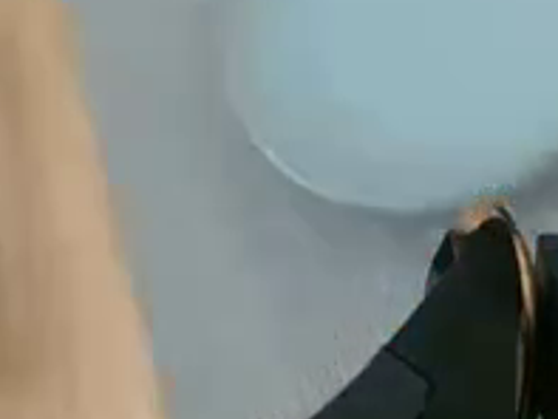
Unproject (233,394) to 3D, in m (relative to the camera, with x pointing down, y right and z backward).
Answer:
(0.070, -0.016, -0.370)

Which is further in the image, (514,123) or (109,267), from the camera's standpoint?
(109,267)

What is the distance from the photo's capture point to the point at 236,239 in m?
0.392

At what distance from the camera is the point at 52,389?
0.426m

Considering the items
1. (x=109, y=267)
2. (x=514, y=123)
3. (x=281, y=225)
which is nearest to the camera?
(x=514, y=123)

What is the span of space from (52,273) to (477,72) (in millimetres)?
222

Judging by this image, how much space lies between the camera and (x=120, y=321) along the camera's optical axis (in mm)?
415

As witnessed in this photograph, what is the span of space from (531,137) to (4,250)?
0.899ft

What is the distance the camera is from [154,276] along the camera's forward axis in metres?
0.412

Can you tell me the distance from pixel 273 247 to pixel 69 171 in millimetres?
134

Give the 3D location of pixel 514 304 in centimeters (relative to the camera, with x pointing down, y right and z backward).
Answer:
(0.9, 2.2, -8.3)

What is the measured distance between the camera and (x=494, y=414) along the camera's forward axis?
0.064 metres

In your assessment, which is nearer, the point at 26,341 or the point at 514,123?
the point at 514,123

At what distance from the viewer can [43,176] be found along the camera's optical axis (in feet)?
1.554

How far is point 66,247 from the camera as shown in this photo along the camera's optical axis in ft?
1.474

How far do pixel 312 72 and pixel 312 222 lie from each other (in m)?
0.063

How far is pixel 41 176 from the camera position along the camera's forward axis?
0.475m

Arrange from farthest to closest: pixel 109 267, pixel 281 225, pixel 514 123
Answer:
pixel 109 267
pixel 281 225
pixel 514 123

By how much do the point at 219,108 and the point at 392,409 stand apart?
1.187 feet

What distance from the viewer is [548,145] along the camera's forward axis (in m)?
0.303

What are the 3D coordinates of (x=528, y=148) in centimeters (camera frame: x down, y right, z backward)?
(-2.1, 8.7, -31.0)

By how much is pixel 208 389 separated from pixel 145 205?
9.4 centimetres
